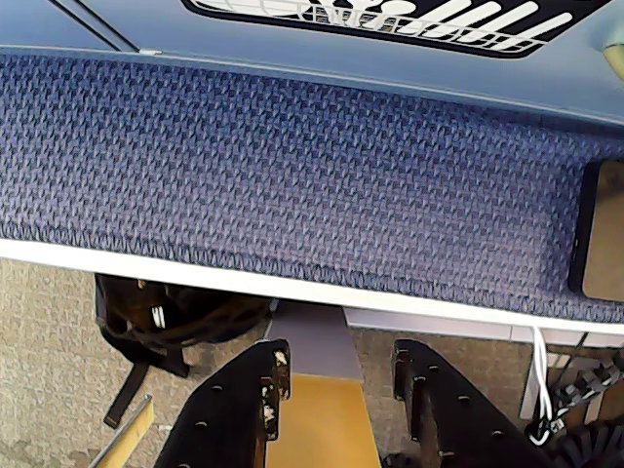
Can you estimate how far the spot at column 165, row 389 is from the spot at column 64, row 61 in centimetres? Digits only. 32.2
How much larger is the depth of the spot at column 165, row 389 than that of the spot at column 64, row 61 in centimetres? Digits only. 23.7
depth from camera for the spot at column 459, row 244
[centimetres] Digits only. 30.9
